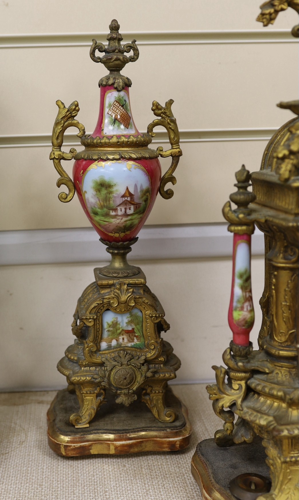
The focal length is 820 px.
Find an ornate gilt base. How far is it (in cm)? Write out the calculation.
Pixel: (116, 427)
Opposite edges: (48, 427), (191, 429)
Apparent span = √((191 - 48)² + (429 - 427)²) = 143 px
Actual span ≈ 12.8 cm
Distance = focal length × actual span / apparent span = 820 × 12.8 / 143 = 73.4 cm
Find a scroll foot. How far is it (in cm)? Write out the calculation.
Pixel: (87, 403)
Opposite edges: (78, 427), (94, 384)
Apparent span = √((94 - 78)² + (427 - 384)²) = 46 px
Actual span ≈ 4.1 cm
Distance = focal length × actual span / apparent span = 820 × 4.1 / 46 = 73.1 cm
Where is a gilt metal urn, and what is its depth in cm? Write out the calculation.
Pixel: (120, 286)
Opposite edges: (114, 19), (120, 451)
Apparent span = √((120 - 114)² + (451 - 19)²) = 432 px
Actual span ≈ 38.3 cm
Distance = focal length × actual span / apparent span = 820 × 38.3 / 432 = 72.7 cm
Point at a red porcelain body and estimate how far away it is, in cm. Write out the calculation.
Pixel: (116, 178)
Opposite edges: (113, 87), (118, 241)
Apparent span = √((118 - 113)² + (241 - 87)²) = 154 px
Actual span ≈ 13.2 cm
Distance = focal length × actual span / apparent span = 820 × 13.2 / 154 = 70.3 cm
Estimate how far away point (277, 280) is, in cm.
61.3
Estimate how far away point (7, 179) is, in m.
0.833
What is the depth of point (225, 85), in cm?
83.7
